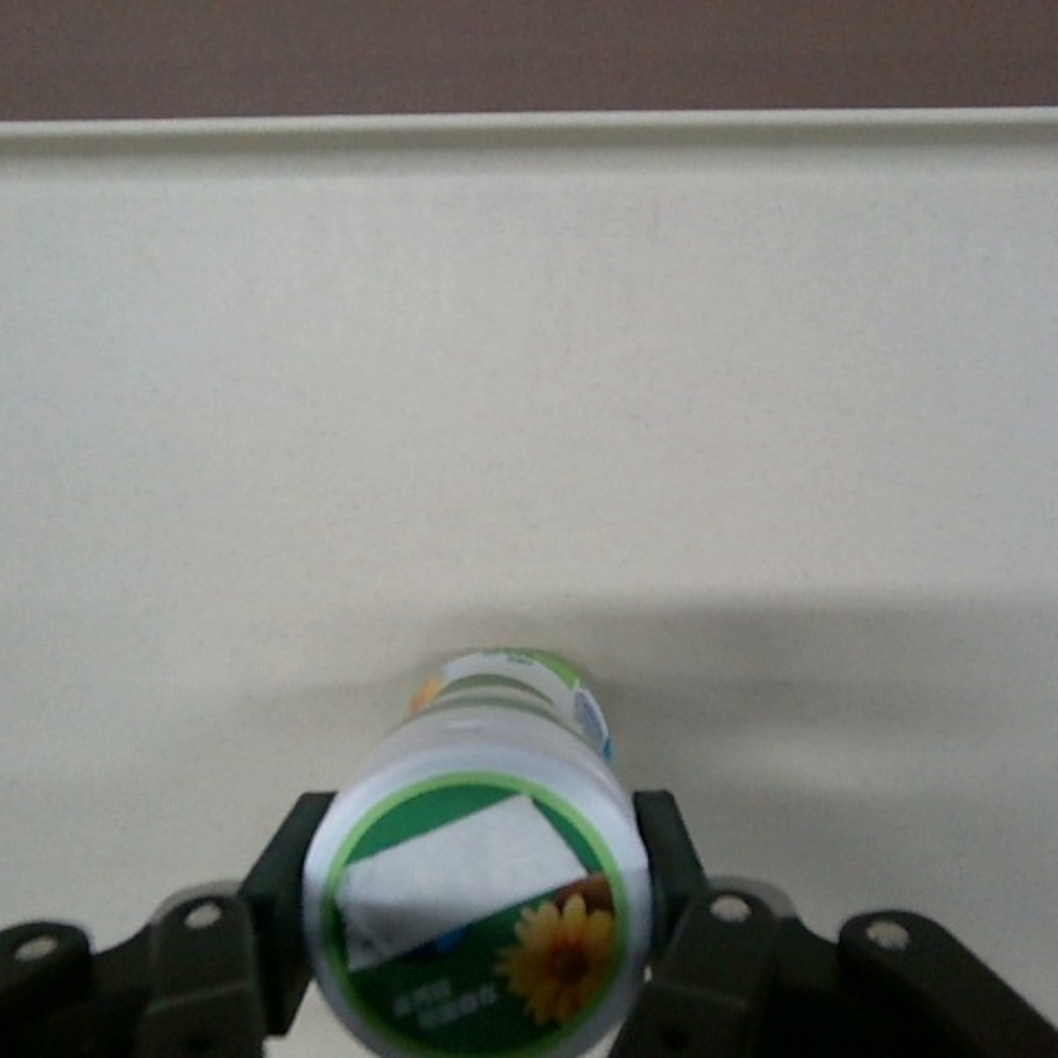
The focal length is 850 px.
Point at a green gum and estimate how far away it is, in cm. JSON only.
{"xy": [483, 884], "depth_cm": 12.5}
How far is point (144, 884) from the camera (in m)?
0.221
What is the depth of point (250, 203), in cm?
20.9
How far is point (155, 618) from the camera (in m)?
0.216
